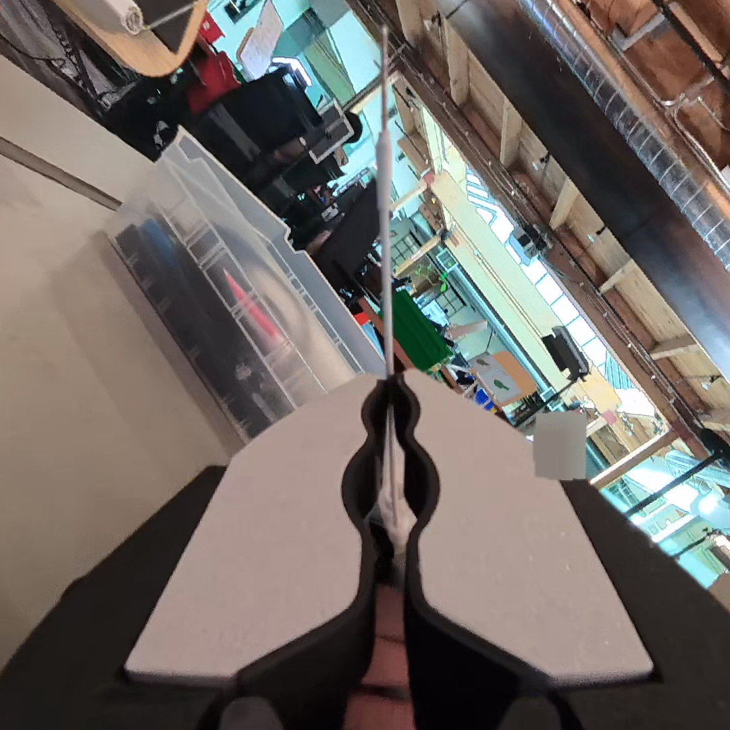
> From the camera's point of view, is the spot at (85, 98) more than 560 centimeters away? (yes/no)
No
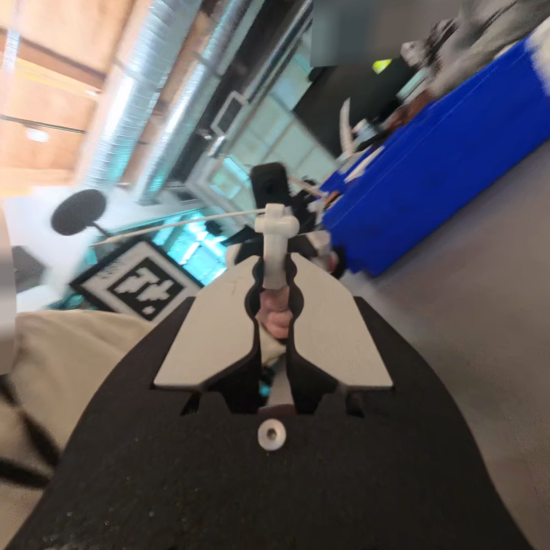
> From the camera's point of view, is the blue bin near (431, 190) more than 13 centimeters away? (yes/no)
Yes
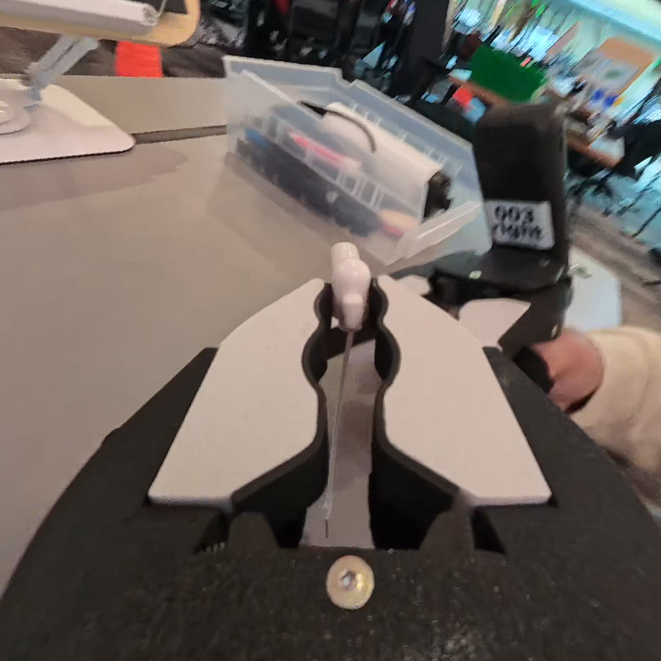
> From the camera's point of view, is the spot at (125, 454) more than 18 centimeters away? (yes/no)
No
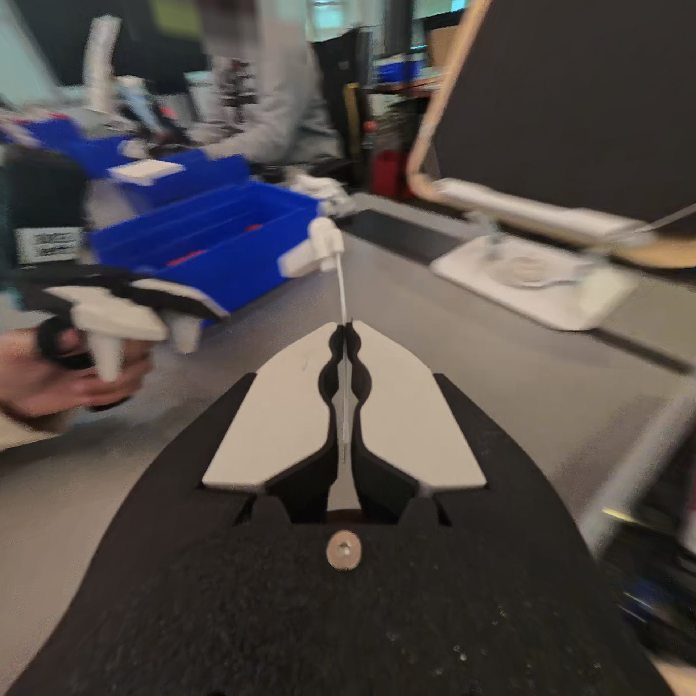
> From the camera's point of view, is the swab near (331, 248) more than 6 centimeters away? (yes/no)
Yes
